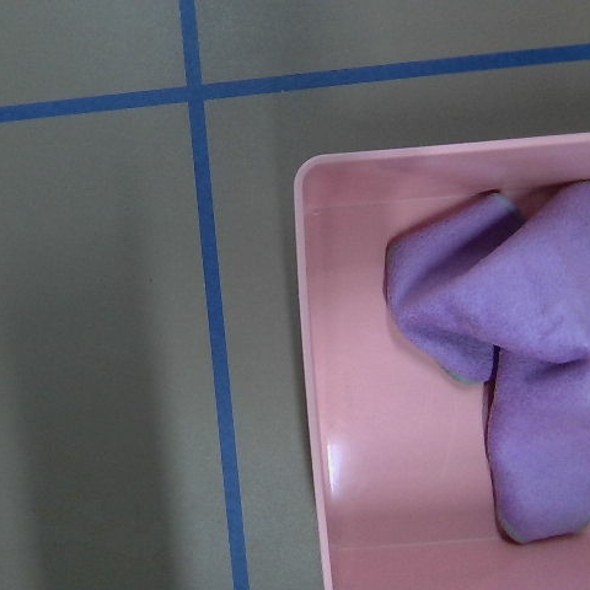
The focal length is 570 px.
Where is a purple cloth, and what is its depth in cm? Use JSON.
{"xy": [527, 357], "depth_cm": 32.3}
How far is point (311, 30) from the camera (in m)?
0.36
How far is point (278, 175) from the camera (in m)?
0.36
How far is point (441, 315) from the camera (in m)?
0.33
